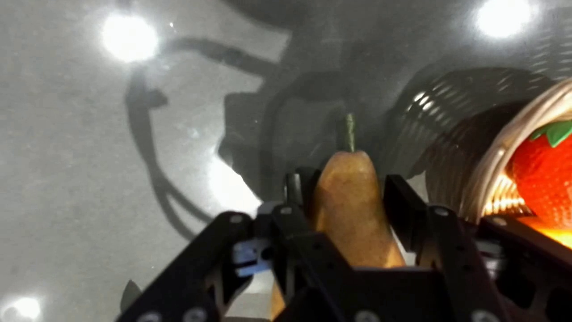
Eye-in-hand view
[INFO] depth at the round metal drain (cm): Not in view.
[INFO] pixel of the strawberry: [545, 179]
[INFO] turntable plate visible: No.
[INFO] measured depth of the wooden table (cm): No wooden table in this image.
